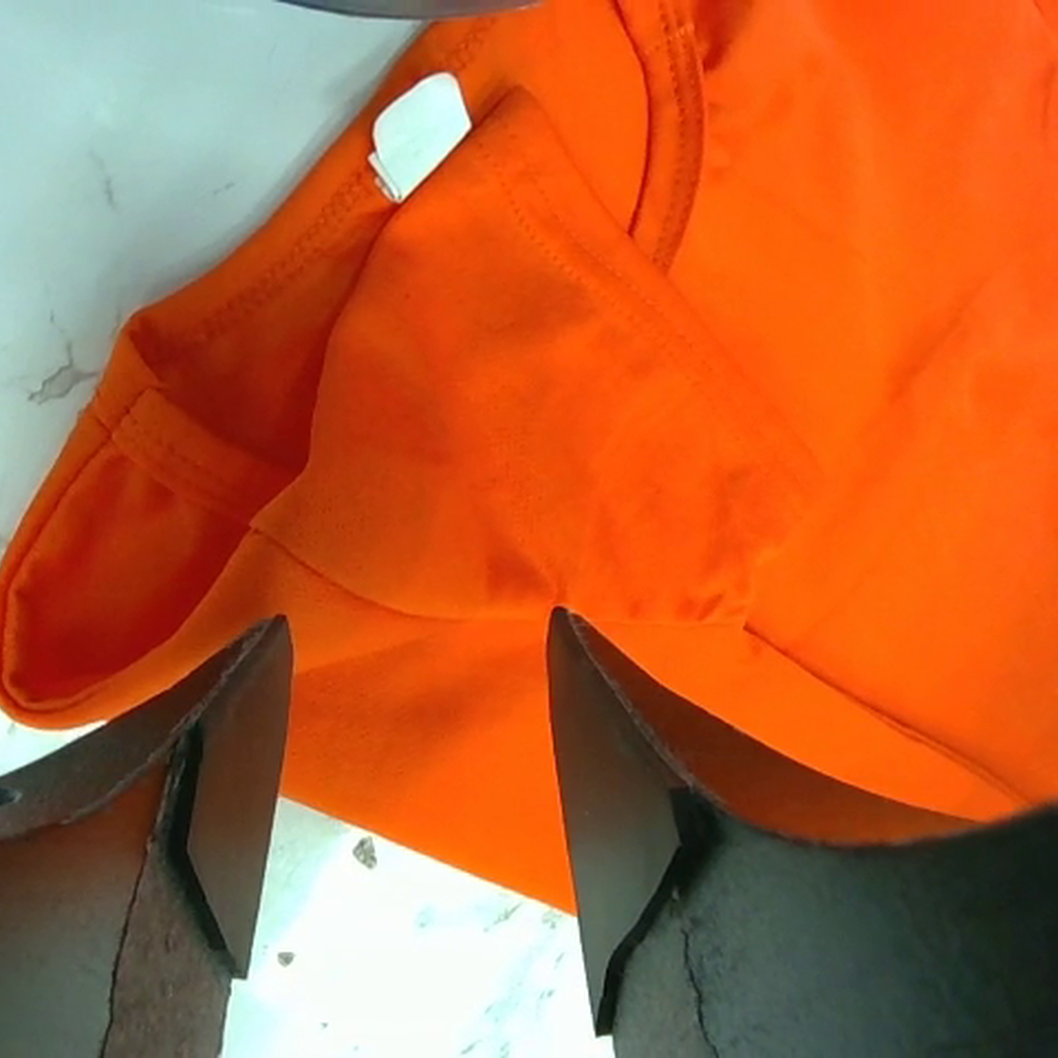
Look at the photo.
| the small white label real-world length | 2.6 cm |
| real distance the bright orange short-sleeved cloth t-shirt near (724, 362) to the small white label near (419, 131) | 11.2 cm |
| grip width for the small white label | 1.6 cm |
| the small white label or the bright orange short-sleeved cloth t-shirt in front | the small white label |
